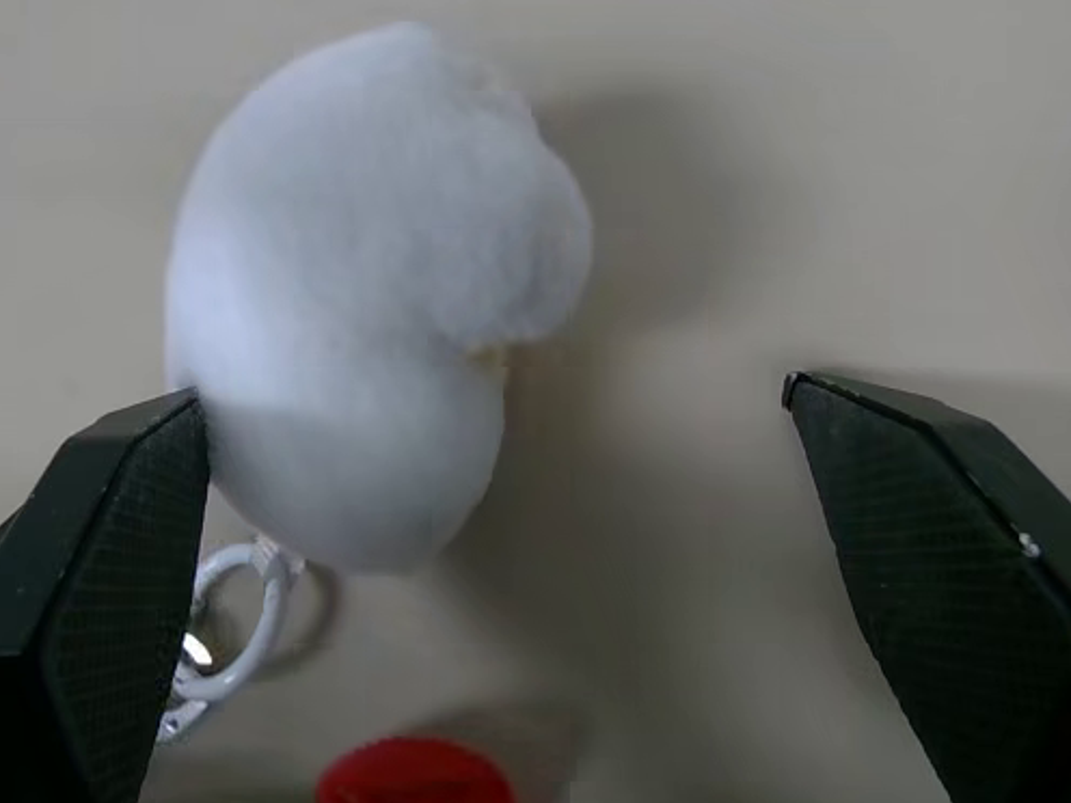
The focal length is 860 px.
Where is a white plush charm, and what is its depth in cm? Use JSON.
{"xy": [365, 301], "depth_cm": 8.5}
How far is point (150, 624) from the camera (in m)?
0.08
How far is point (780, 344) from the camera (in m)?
0.11
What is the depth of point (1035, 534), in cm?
6.5
